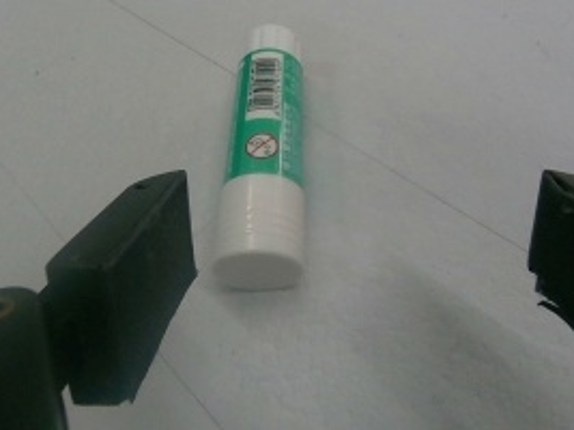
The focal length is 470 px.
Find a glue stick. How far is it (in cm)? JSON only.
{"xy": [259, 263], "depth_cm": 12.7}
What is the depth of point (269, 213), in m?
0.13
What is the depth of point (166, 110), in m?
0.19
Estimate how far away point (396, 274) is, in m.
0.14
